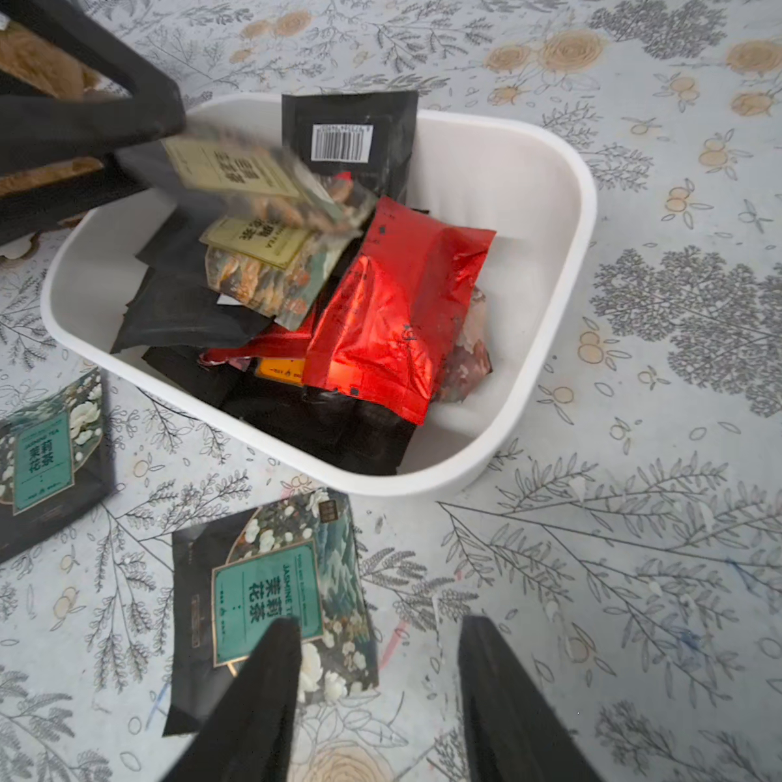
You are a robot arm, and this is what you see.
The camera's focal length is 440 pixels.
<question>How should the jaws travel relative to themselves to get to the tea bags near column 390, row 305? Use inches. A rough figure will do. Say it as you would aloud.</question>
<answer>zero inches right; two inches up; four inches forward</answer>
